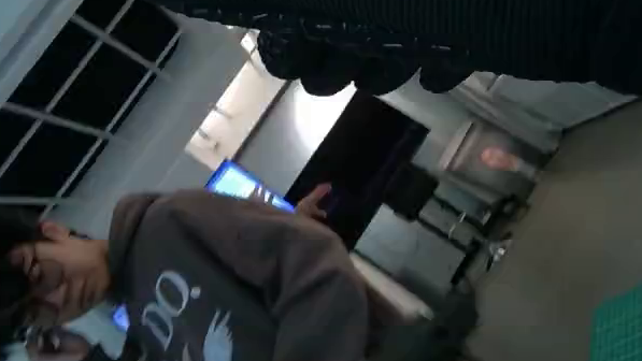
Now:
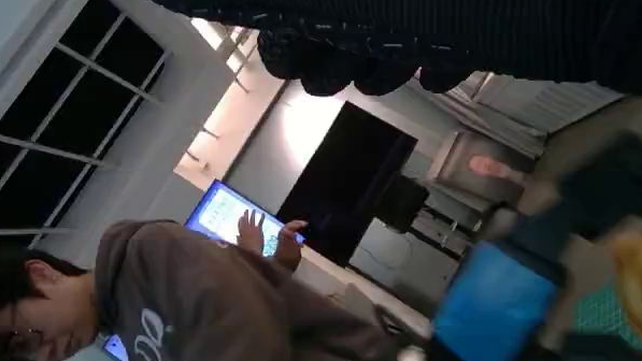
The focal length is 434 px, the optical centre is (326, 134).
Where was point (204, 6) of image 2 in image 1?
on the gripper
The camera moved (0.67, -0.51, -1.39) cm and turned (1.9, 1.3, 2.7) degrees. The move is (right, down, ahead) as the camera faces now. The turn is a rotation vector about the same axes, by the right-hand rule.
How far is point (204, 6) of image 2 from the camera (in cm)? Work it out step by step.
Match in image 1: it moves with the camera, so can't triangulate
Depth by eye ≈ 8.3 cm
